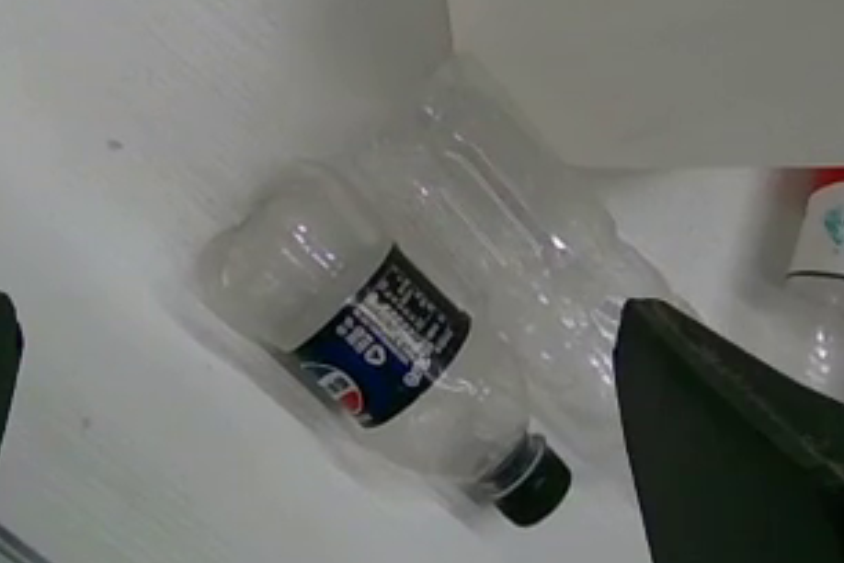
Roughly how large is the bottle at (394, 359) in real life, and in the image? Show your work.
True span ≈ 15.5 cm
Opposite edges: (249, 213), (547, 512)
Span in the image = sqrt((547 - 249)^2 + (512 - 213)^2) = 422 px
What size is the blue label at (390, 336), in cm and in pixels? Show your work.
True span ≈ 5.4 cm
Opposite edges: (327, 400), (436, 291)
Span in the image = sqrt((436 - 327)^2 + (400 - 291)^2) = 154 px
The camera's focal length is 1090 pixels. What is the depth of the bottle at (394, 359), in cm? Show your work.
Depth = focal length * true span / span in the image = 1090 * 15.5 / 422 = 40.0 cm
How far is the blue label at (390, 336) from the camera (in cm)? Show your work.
Depth = focal length * true span / span in the image = 1090 * 5.4 / 154 = 38.2 cm
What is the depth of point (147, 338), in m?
0.407
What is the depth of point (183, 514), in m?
0.403
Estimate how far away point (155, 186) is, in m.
0.413
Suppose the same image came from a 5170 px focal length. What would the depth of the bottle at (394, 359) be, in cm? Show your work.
Depth = focal length * true span / span in the image = 5170 * 15.5 / 422 = 189.9 cm
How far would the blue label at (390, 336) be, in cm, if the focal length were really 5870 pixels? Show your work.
Depth = focal length * true span / span in the image = 5870 * 5.4 / 154 = 205.8 cm
